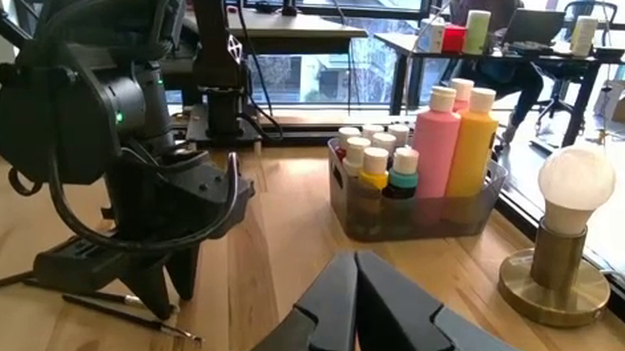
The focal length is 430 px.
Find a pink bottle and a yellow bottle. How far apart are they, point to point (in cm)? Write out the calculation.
Pink bottle: pixel (436, 125), depth ~ 47.8 cm
Yellow bottle: pixel (478, 128), depth ~ 48.5 cm
Difference in the image plane ~ 4.8 cm
Depth difference = 48.5 - 47.8 = 0.7 cm
Total distance = sqrt(difference in the image plane**2 + depth difference**2) = sqrt(4.8**2 + 0.7**2) = 4.9 cm
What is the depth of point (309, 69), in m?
3.484
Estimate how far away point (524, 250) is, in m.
0.457
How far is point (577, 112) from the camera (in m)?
3.013
